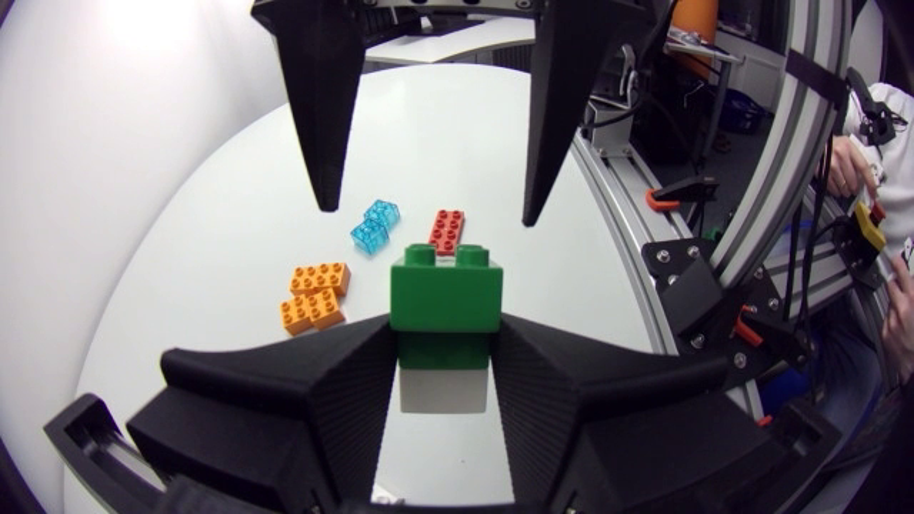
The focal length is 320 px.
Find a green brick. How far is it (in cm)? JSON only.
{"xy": [446, 290], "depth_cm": 9.3}
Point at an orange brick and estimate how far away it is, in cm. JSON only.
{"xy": [319, 277], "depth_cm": 32.5}
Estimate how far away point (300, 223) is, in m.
0.43
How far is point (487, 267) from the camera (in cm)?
9.4
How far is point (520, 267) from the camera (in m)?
0.33
